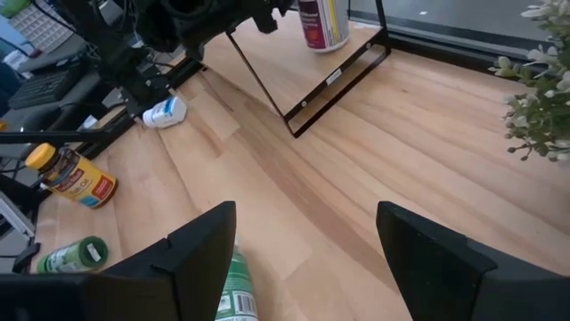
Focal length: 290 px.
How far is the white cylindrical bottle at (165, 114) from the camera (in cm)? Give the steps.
Actual size ~ 9.4 cm
Opposite edges: (146, 124), (186, 104)
Size in the image = sqrt((186 - 146)**2 + (124 - 104)**2) = 45 px
Distance from the camera = focal length * actual size / size in the image = 290 * 9.4 / 45 = 60.6 cm
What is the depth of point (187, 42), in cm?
38.8
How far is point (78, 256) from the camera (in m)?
0.421
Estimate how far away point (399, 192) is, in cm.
30.8
